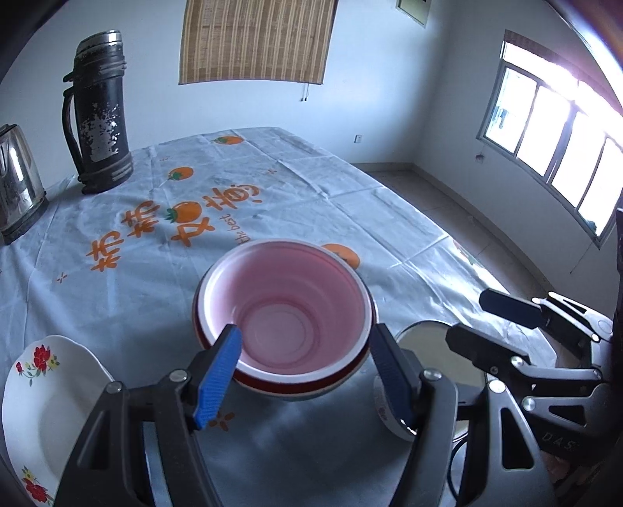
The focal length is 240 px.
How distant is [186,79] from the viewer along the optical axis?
1086 millimetres

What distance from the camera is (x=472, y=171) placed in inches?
89.96

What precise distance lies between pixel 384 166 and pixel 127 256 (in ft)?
9.97

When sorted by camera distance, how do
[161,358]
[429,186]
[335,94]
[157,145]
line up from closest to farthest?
[161,358], [157,145], [335,94], [429,186]

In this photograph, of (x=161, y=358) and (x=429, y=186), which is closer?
(x=161, y=358)

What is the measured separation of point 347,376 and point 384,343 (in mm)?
45

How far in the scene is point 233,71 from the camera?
121.4 cm

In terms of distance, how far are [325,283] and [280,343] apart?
6.1 cm

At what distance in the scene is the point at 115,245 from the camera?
24.3cm

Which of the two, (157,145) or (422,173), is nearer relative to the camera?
(157,145)

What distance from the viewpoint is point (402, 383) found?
0.07 m

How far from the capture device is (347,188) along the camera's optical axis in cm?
42.2

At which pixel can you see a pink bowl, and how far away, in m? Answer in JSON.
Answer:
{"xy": [288, 308], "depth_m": 0.208}

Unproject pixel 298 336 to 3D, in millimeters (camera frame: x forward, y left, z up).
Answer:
(193, 5, -58)

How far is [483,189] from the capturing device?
2.23m

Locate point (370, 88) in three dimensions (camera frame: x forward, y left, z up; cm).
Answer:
(181.5, -65.3, 177.1)

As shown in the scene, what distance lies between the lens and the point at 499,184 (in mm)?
2028

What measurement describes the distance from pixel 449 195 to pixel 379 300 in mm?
3185

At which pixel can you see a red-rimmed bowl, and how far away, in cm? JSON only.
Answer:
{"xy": [312, 384], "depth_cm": 12.0}

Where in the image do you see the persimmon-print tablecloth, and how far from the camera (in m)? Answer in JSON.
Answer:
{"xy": [203, 218], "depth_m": 0.302}
